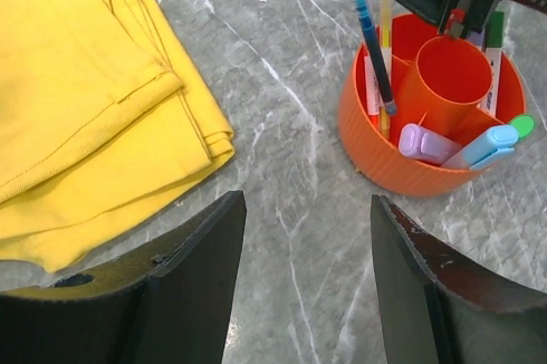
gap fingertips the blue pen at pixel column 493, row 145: 18.1 cm
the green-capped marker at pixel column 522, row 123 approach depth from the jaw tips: 13.0 cm
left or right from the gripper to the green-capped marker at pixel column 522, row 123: Right
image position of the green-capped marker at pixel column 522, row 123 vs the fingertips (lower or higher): Higher
